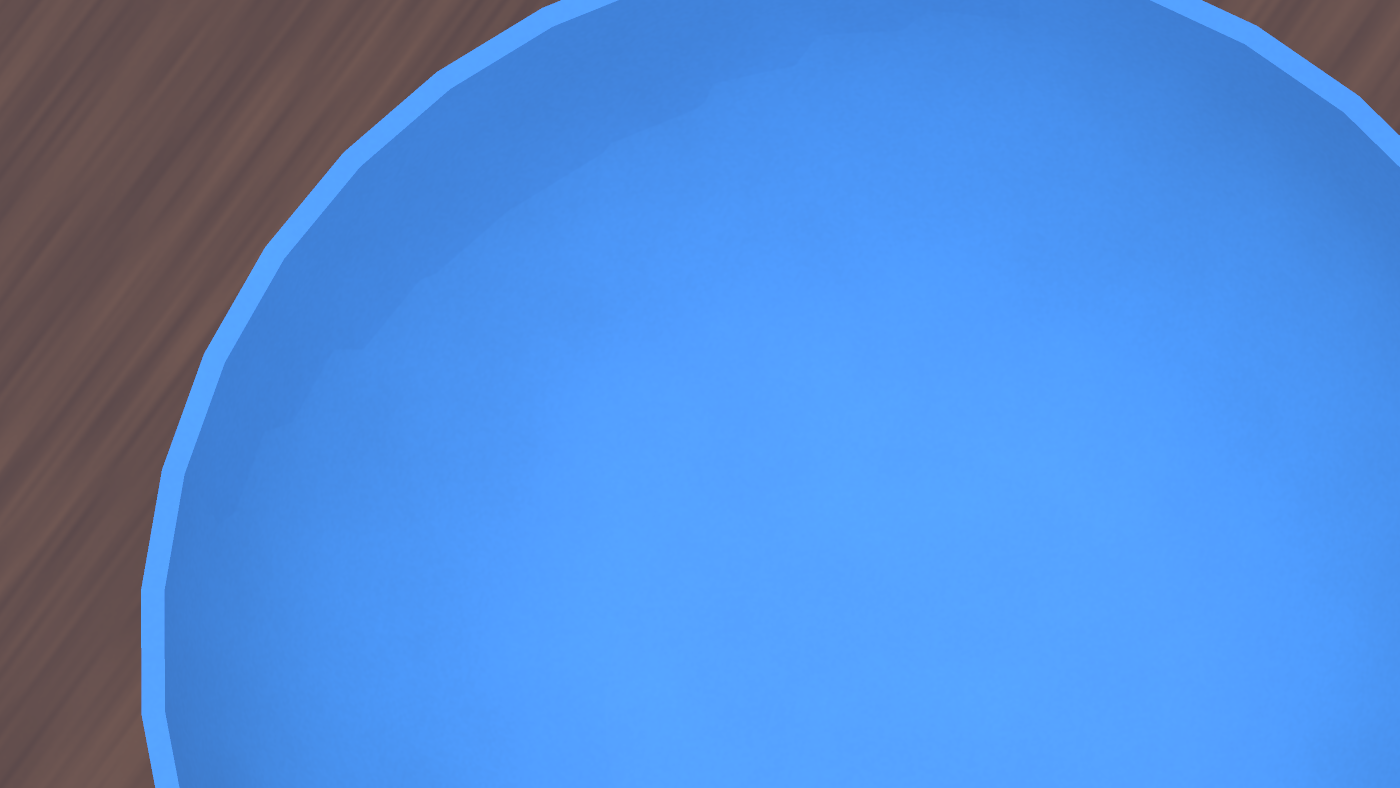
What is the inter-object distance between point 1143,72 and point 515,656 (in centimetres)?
11.6

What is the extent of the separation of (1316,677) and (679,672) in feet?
0.281

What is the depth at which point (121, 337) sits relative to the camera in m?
0.762

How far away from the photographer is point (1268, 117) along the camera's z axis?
71.2 centimetres

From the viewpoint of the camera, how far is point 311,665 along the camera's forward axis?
2.358 ft

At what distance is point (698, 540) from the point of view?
0.743 meters

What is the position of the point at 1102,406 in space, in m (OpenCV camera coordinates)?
(0.055, 0.002, 0.742)

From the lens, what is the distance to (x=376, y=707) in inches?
28.52

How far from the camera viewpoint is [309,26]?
2.538ft

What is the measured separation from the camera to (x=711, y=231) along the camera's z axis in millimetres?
740

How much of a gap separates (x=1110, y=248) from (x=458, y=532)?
0.096 meters

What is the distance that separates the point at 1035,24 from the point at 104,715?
159 millimetres

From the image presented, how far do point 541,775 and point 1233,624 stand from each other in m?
0.095

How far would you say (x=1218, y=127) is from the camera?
71.9 centimetres

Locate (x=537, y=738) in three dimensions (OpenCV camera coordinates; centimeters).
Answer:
(-2.2, 4.6, 73.4)

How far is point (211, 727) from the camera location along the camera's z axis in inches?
27.53

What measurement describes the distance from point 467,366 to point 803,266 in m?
0.049

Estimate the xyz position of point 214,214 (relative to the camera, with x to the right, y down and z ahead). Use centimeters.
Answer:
(-6.8, -2.5, 76.6)
